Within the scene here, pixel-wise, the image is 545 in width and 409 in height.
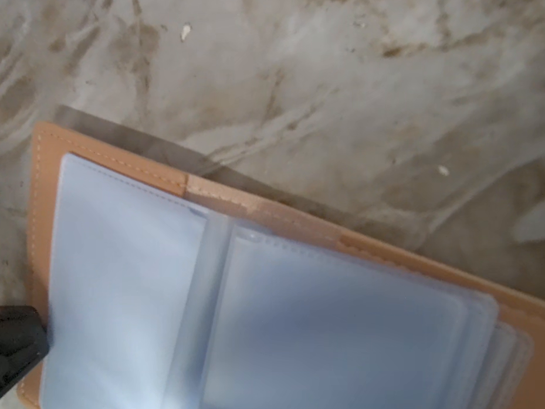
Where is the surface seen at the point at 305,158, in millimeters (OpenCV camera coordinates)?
(8, -11, 104)

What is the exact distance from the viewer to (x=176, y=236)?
10.9 cm

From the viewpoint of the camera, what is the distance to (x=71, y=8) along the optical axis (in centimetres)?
12.7

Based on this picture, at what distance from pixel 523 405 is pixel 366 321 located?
0.036 m

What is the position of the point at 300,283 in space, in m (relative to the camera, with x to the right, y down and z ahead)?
(0.007, 0.019, 0.097)

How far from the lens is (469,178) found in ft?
0.303

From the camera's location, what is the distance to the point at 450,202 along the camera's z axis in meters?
0.094

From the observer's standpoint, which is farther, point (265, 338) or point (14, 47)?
point (14, 47)

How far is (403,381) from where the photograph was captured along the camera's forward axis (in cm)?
9.0

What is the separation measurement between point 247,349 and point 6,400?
4.85 inches

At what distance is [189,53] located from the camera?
0.114 meters

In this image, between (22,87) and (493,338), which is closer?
(493,338)

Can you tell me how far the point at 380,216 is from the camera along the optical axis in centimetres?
9.9

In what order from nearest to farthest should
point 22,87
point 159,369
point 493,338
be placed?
point 493,338 → point 159,369 → point 22,87

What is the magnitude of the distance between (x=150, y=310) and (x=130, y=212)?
0.028m

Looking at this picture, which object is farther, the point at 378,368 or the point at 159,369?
the point at 159,369

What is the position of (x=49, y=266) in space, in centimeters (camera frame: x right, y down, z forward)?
(-7.6, 2.0, 12.9)

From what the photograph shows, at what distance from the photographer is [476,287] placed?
0.091 meters

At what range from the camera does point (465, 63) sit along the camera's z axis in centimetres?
9.2

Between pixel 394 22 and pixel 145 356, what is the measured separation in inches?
4.19

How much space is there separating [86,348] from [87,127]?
68mm

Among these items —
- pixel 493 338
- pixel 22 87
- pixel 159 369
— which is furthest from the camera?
pixel 22 87

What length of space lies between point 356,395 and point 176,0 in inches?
4.27
